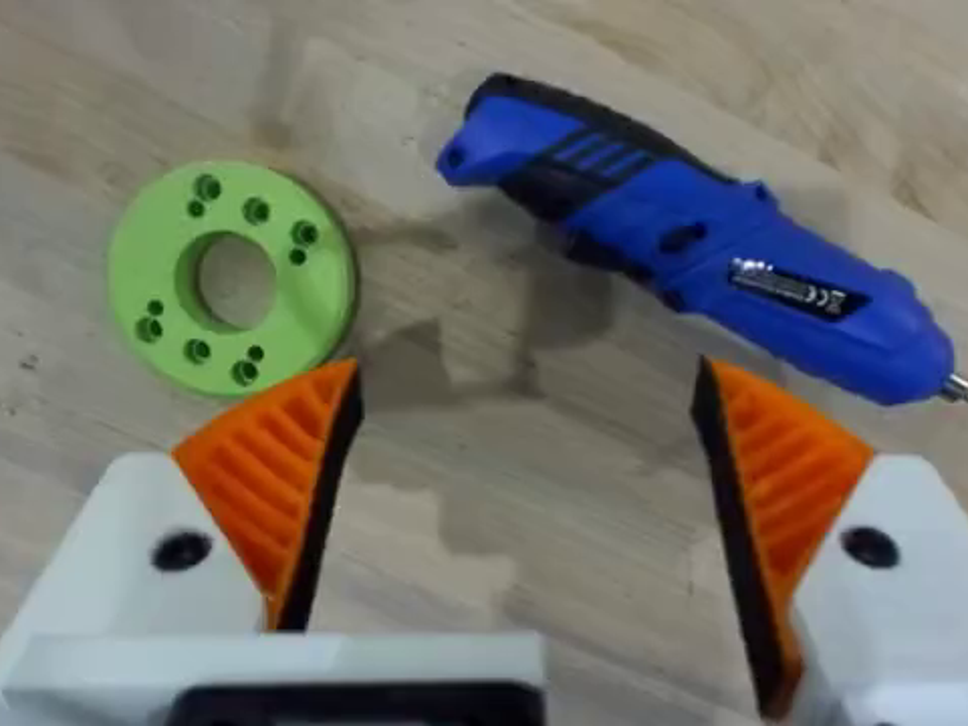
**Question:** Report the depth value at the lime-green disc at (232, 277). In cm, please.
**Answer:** 27.9 cm.

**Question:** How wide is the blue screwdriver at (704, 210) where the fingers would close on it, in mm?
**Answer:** 50 mm.

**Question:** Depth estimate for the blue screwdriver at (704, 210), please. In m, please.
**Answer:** 0.247 m.

